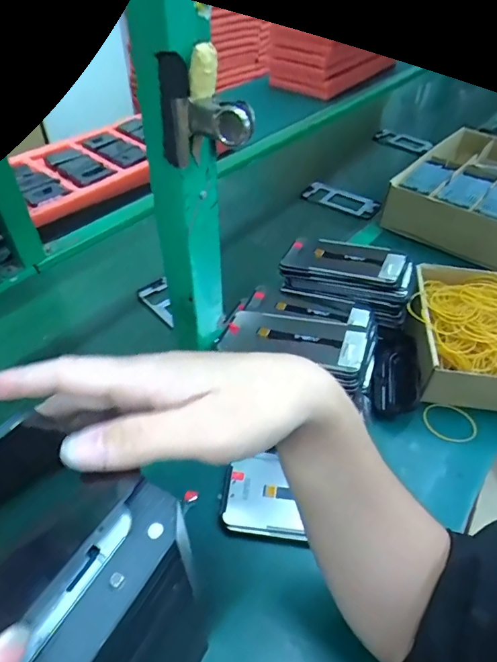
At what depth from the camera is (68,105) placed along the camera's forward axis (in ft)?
5.22

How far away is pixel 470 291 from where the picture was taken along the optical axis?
1.886ft

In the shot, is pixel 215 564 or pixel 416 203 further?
pixel 416 203

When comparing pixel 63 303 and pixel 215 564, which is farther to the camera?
pixel 63 303

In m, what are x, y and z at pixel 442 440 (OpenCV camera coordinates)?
(0.225, 0.126, 0.504)

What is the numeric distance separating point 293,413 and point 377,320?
14.85 inches

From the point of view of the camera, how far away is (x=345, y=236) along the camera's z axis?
87.6cm

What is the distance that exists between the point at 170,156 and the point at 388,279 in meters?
0.32

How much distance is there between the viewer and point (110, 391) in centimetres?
21.4

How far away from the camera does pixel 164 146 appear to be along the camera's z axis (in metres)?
0.33

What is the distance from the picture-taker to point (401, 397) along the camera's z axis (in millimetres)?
523

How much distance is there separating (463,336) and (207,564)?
1.244ft

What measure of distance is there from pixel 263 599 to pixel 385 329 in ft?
1.12

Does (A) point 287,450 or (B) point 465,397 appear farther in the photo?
(B) point 465,397

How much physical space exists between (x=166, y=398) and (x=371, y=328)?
400 mm

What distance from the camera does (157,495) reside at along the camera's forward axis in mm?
199

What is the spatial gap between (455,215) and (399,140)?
481 millimetres

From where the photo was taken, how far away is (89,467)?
19.0 cm

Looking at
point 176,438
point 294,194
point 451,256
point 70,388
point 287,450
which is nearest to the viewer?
point 176,438

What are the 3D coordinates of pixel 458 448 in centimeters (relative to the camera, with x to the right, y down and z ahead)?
(24.1, 13.4, 50.0)

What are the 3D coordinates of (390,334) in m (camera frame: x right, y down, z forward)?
(0.185, 0.005, 0.567)

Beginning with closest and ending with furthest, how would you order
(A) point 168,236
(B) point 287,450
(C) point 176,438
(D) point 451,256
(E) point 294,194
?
1. (C) point 176,438
2. (B) point 287,450
3. (A) point 168,236
4. (D) point 451,256
5. (E) point 294,194

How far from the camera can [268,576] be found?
0.41 metres
